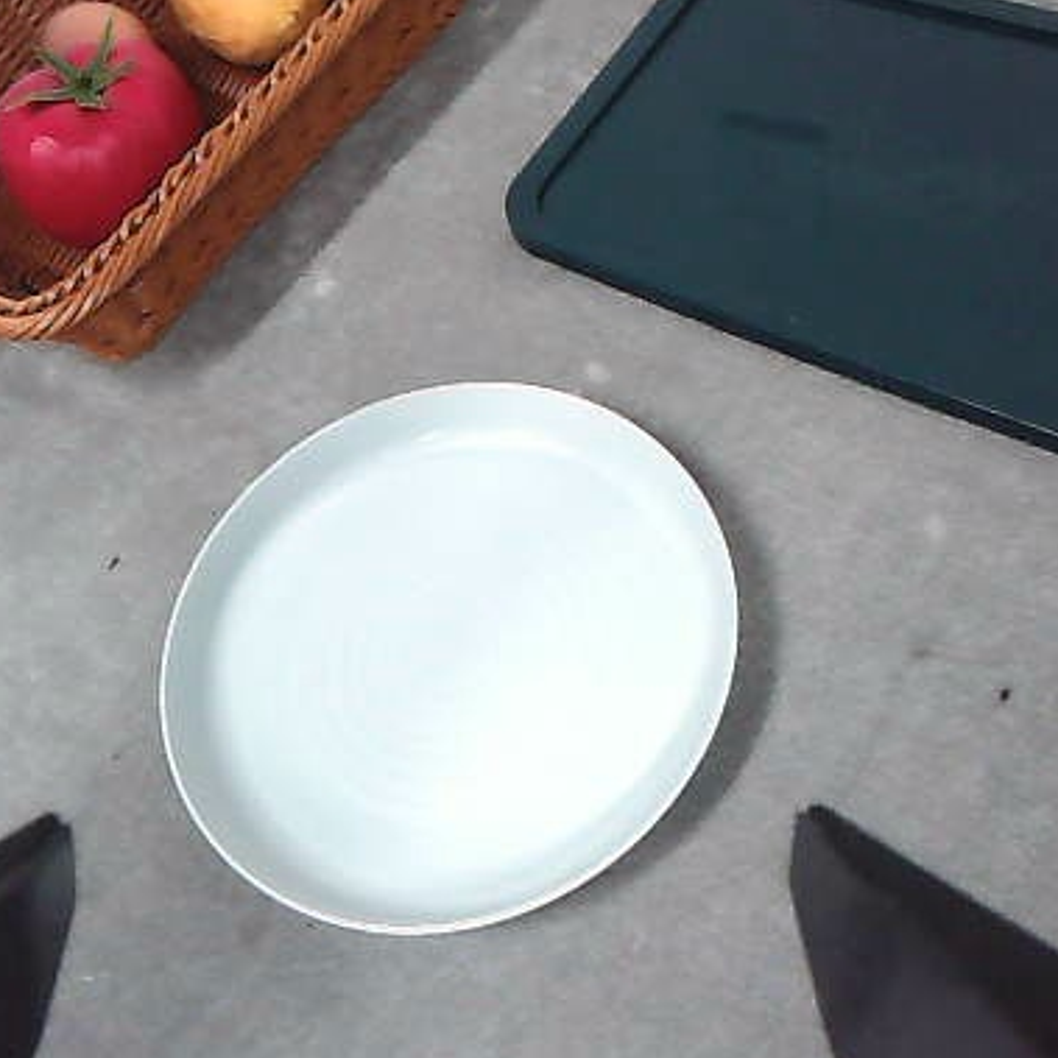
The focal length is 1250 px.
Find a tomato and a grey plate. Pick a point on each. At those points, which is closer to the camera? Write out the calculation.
Tomato: pixel (93, 124), depth ≈ 47.6 cm
Grey plate: pixel (456, 651), depth ≈ 39.8 cm
Compare the depths: 39.8 < 47.6
Closer to the camera: grey plate
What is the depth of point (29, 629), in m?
0.460
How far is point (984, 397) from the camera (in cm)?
38.5
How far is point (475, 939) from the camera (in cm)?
35.7
